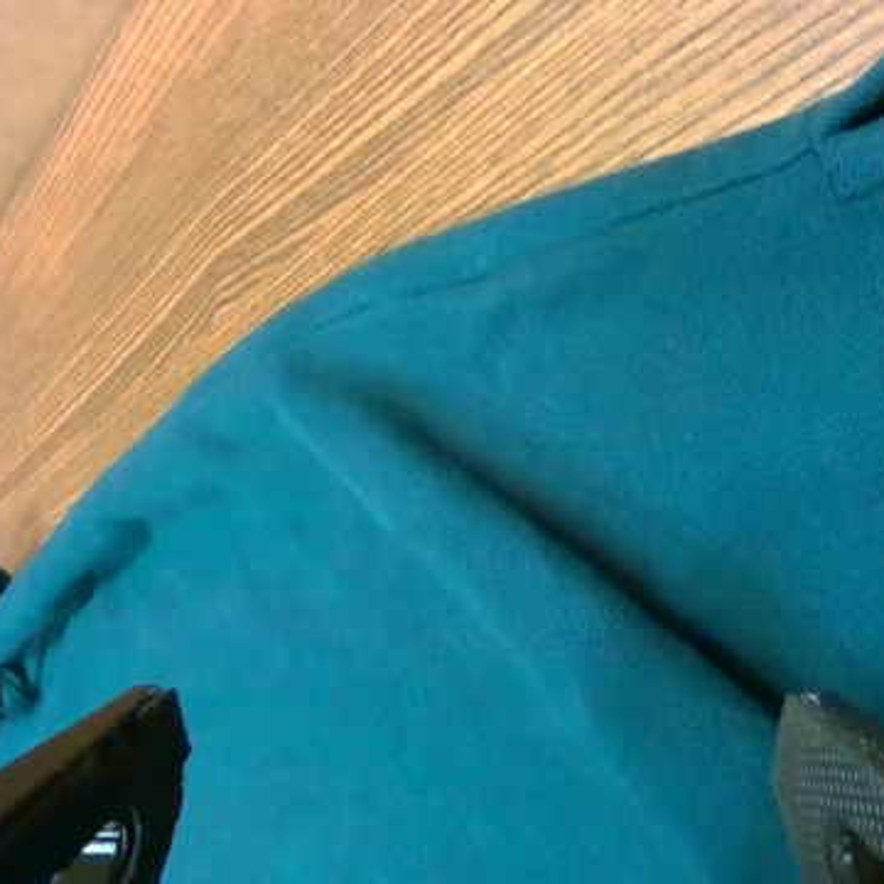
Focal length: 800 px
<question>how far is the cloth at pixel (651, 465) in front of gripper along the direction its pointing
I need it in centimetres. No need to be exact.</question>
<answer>Around 8 cm.</answer>
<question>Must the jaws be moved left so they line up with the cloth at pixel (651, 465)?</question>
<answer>Nope.</answer>
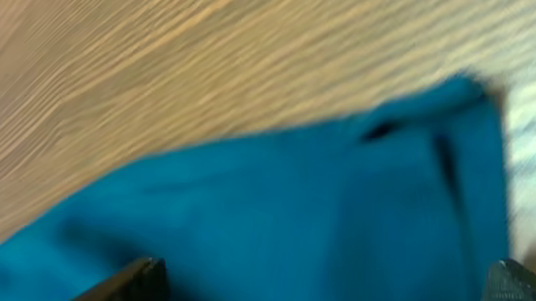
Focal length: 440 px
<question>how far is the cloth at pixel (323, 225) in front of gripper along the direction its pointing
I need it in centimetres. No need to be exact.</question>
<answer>Around 5 cm.</answer>
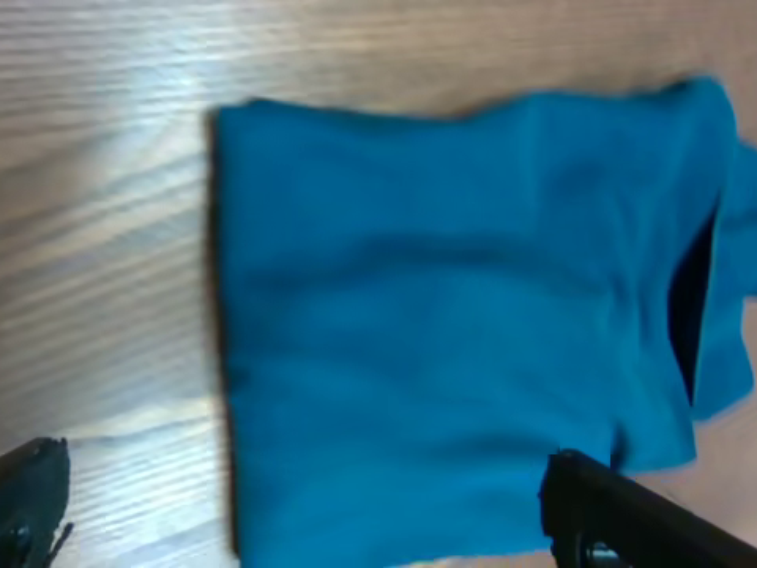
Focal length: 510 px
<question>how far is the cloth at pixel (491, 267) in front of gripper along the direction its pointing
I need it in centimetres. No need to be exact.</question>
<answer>Around 16 cm.</answer>
